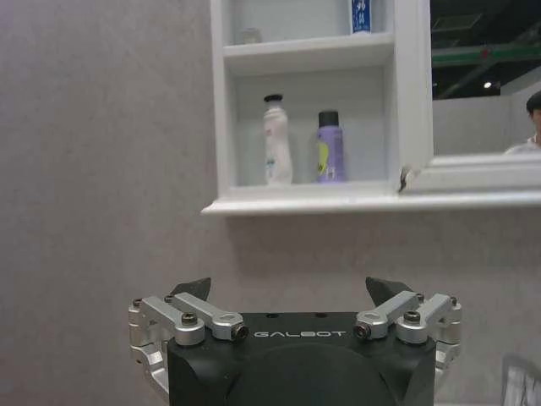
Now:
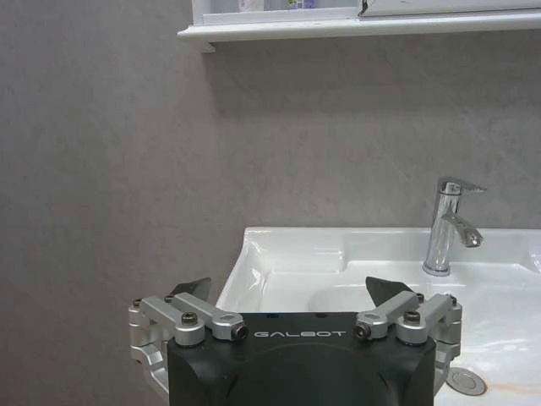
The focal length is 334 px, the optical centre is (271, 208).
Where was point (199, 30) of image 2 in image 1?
[225, 206]
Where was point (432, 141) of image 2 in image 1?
[483, 304]
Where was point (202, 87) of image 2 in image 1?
[224, 246]
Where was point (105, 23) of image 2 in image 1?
[128, 183]
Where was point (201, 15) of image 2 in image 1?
[227, 187]
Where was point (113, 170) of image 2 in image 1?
[124, 330]
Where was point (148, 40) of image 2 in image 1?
[170, 199]
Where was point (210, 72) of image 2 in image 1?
[234, 231]
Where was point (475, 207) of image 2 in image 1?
out of view
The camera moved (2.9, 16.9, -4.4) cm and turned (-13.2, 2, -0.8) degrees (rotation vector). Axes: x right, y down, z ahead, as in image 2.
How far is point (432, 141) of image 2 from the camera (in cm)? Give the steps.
Same point in image 1: (483, 304)
Lens distortion: small
With the camera's turn undone = (483, 304) rotated by (13.2, -2, 0.8) degrees = (459, 226)
Shift in y = 226 − 141 = 85 px
Pixels from centre = 226 − 208 = 18 px
Depth = (focal length × move down − pixels from centre × move ahead) ÷ shift = (334 × 16.9 − 18 × (-4.4)) ÷ 85 = (5644.6 − (-79.2)) ÷ 85 = 5723.8 ÷ 85 = 67.3 cm
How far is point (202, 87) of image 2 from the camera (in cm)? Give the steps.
Same point in image 1: (224, 246)
Lens distortion: small
With the camera's turn undone = (224, 246) rotated by (13.2, -2, 0.8) degrees = (212, 168)
Shift in y = 168 − 87 = 81 px
Pixels from centre = 168 − 208 = -40 px
Depth = (focal length × move down − pixels from centre × move ahead) ÷ shift = (334 × 16.9 − (-40) × (-4.4)) ÷ 81 = (5644.6 − 176) ÷ 81 = 5468.6 ÷ 81 = 67.5 cm
